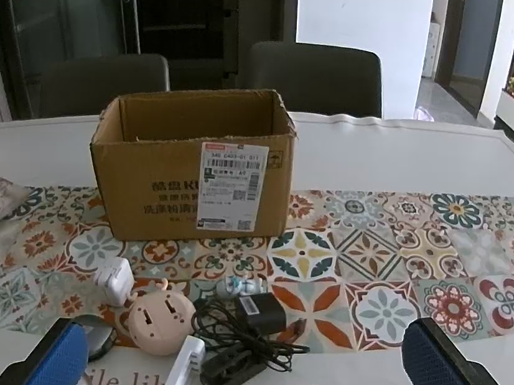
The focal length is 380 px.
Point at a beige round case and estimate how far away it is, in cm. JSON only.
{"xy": [162, 321], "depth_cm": 36.7}
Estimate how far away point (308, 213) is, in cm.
55.7
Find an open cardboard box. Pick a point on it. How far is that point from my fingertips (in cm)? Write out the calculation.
Where the fingertips would meet: at (247, 317), depth ≈ 12.9 cm
Open cardboard box: at (195, 168), depth ≈ 44.0 cm
Ahead = object depth - fingertip depth = 44.0 - 12.9 = 31.1 cm
Right of the fingertips ≈ -5.8 cm
Down from the fingertips ≈ -8.7 cm
Total distance = √(ahead² + right² + down²) = √(31.1² + (-5.8)² + (-8.7)²) = 32.8 cm
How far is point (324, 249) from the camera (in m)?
0.499
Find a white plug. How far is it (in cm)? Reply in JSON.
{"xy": [115, 280], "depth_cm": 39.8}
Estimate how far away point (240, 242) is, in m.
0.511
